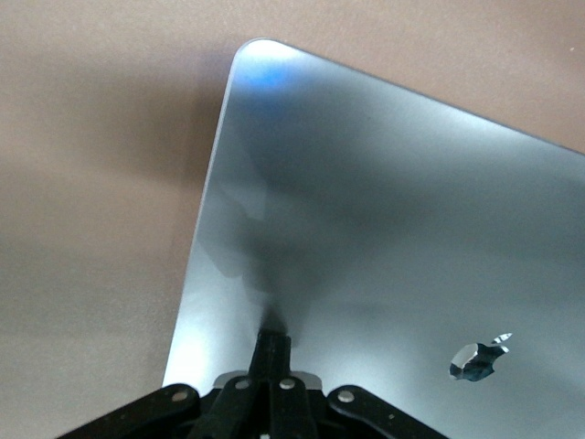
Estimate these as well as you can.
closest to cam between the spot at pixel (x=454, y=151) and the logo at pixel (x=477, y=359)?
The spot at pixel (x=454, y=151).
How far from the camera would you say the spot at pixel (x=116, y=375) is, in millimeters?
168 millimeters.
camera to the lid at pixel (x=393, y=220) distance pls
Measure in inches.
5.6 inches.
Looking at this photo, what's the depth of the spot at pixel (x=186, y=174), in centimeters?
12.5 centimeters.
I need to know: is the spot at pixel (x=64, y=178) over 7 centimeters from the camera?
Yep.
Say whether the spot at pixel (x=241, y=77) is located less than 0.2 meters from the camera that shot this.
Yep.
